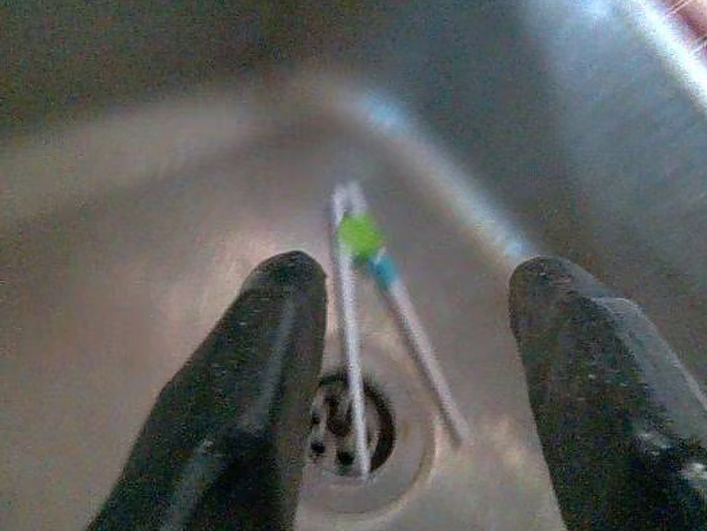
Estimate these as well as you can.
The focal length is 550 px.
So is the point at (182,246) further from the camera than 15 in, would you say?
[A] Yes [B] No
B
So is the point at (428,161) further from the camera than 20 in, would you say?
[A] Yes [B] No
B
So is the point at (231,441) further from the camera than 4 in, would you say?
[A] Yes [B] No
B
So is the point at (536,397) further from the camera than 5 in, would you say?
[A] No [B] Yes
A
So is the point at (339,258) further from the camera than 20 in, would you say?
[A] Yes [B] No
B
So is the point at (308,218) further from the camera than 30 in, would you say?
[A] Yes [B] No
B
